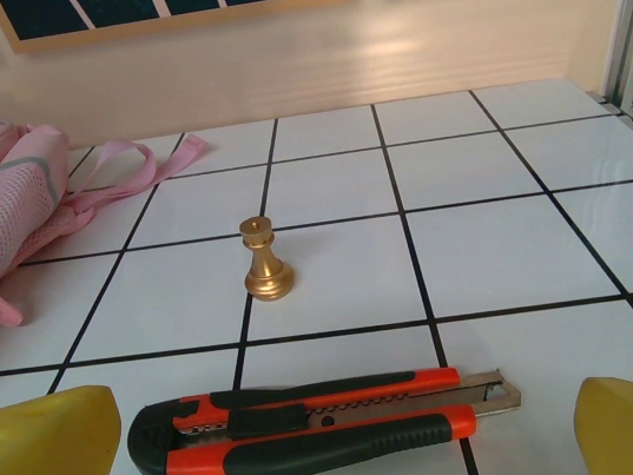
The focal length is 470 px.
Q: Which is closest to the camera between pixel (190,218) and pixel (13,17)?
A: Pixel (190,218) is nearer the lens.
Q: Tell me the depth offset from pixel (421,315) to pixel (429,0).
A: It's 175 millimeters deeper.
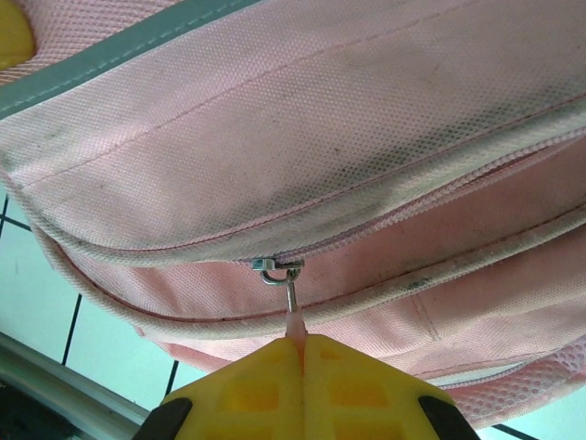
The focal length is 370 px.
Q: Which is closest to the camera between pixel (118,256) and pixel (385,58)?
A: Pixel (385,58) is nearer the lens.
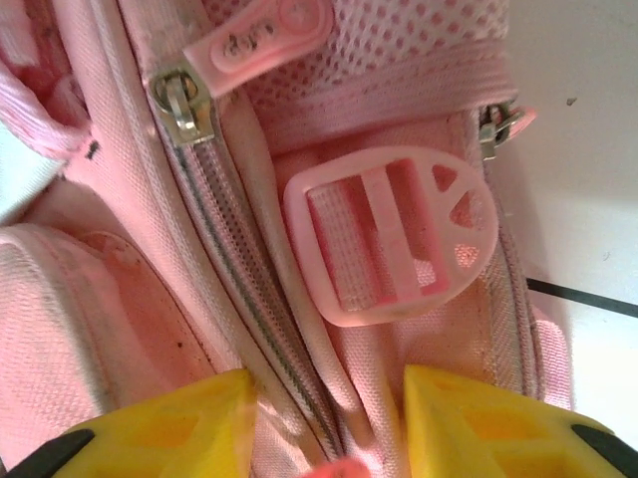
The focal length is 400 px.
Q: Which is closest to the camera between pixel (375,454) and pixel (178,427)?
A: Pixel (178,427) is nearer the lens.
